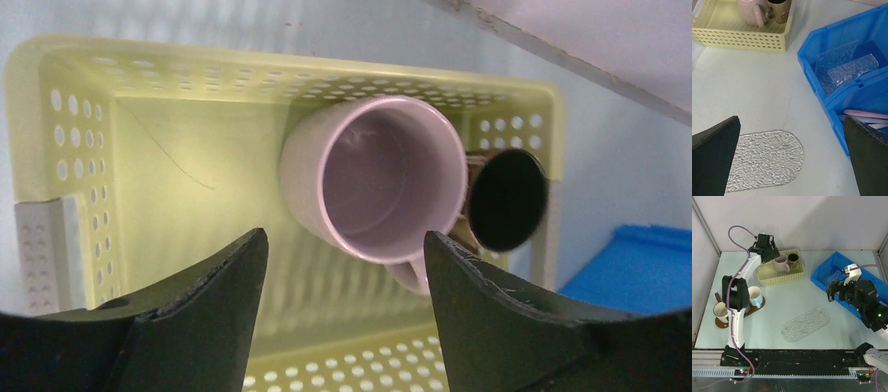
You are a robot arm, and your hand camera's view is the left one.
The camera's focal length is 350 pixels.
[INFO] the pink mug at pixel (383, 176) from gripper fingertips: 0.133 m.
[INFO] lateral correction for the dark mug at pixel (508, 200): Right.
[INFO] Euclidean distance to the yellow basket at pixel (195, 163) from fingertips: 0.135 m.
